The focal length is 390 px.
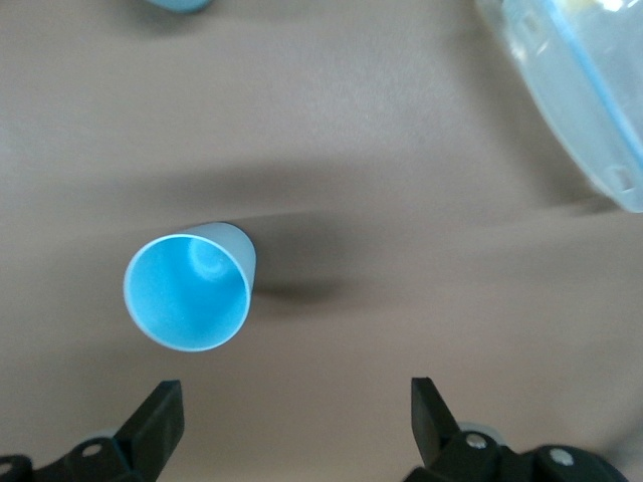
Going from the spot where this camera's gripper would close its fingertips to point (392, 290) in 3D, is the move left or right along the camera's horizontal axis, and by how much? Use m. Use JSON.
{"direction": "right", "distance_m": 0.068}

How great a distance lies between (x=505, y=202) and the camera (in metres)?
0.304

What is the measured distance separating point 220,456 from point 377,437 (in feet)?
0.498

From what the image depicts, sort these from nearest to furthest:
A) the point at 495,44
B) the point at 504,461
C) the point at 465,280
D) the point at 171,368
the point at 504,461 < the point at 495,44 < the point at 465,280 < the point at 171,368

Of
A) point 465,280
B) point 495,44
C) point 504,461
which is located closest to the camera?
point 504,461

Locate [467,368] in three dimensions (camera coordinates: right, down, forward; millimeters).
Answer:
(128, 112, 344)

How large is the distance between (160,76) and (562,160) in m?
0.306

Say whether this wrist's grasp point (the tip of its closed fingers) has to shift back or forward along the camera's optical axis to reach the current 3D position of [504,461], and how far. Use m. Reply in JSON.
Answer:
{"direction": "back", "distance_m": 0.064}

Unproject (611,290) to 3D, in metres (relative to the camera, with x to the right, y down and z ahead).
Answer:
(0.240, 0.040, 0.322)

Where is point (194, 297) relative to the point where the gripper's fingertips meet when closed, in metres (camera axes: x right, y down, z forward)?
(-0.088, -0.017, 0.133)

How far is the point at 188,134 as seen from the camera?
292 millimetres

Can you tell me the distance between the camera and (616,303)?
32.5 centimetres

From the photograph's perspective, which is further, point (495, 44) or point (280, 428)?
point (280, 428)

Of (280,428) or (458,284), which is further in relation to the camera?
(280,428)

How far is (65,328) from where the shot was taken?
13.17 inches

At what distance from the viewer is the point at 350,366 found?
1.129 feet

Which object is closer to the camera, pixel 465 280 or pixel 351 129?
pixel 351 129

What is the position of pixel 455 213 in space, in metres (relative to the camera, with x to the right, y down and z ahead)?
(0.104, -0.023, 0.307)

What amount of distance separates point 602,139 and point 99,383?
0.444 m

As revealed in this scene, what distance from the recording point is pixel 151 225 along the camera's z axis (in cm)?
31.2

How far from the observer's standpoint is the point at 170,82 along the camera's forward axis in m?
0.281

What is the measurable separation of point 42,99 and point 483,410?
445 mm

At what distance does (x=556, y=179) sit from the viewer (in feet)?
0.977

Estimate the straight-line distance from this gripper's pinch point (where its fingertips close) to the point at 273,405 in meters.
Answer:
0.214

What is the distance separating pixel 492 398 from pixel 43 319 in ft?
1.323

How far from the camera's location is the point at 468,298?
327mm

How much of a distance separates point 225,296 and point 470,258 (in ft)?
0.654
